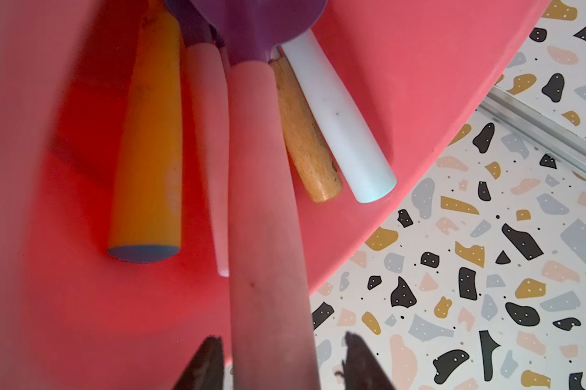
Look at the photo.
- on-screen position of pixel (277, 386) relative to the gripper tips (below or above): below
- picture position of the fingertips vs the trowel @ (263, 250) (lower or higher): lower
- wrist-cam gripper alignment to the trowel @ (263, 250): left 0.7 centimeters, up 2.6 centimeters
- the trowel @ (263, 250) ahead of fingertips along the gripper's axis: 1.3 centimeters
